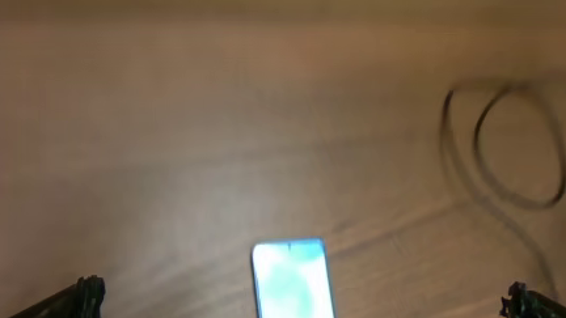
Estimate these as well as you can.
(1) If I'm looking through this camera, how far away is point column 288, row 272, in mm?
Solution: 421mm
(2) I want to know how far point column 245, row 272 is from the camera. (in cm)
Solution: 41.8cm
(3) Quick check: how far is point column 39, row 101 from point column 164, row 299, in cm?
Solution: 21.7cm
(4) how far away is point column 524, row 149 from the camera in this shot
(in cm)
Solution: 56.4cm
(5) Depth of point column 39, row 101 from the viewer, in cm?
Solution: 40.9cm
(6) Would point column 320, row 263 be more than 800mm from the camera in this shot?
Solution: no
